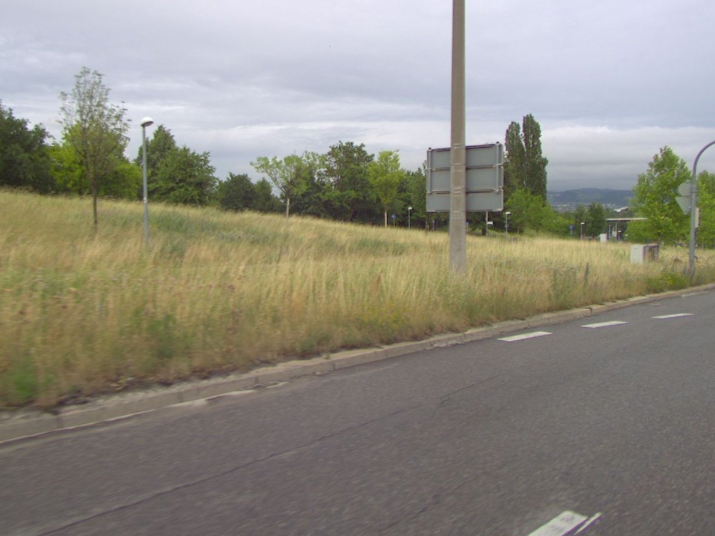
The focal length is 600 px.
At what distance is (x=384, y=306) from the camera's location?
9777 millimetres

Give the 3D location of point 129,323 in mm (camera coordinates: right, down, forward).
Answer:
(-2692, 635, 6746)

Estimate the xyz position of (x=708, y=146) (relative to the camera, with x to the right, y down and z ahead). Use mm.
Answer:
(14204, -4839, 26958)

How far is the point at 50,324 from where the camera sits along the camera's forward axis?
5.87 meters

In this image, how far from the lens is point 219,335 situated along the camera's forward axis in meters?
6.88

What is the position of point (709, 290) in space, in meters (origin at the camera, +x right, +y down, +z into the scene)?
(11.93, 0.71, 22.80)

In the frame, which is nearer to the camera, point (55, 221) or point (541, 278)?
point (541, 278)

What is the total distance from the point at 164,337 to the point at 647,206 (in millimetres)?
45444

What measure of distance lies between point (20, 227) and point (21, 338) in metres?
13.0

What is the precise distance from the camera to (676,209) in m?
46.6

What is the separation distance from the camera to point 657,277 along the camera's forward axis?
66.9ft

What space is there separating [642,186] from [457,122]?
36.4 metres

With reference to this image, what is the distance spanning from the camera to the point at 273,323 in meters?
7.55

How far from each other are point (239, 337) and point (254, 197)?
72.3 metres

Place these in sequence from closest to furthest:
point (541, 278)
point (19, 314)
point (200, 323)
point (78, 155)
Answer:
point (19, 314), point (200, 323), point (541, 278), point (78, 155)

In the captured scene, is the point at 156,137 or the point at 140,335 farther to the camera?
the point at 156,137

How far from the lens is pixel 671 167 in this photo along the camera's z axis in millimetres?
46160

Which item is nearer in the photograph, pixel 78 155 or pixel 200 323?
pixel 200 323

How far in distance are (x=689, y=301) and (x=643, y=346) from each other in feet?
32.9

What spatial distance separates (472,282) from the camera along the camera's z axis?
45.7ft

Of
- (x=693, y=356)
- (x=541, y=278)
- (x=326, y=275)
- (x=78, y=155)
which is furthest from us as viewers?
(x=78, y=155)

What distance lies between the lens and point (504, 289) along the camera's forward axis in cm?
1219

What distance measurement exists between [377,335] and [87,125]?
47.8 feet
